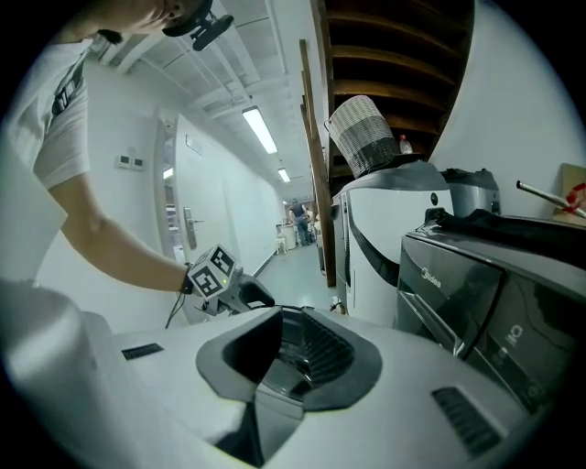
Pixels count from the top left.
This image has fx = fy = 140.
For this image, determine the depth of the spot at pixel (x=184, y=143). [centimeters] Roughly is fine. about 88cm
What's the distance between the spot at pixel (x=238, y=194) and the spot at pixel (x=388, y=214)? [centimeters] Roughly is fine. about 214cm
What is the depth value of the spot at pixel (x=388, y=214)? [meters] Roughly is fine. about 0.48m
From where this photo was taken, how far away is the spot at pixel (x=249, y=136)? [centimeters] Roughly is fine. about 217cm
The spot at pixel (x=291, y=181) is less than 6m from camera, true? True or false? true
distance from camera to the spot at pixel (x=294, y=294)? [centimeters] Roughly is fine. about 169cm
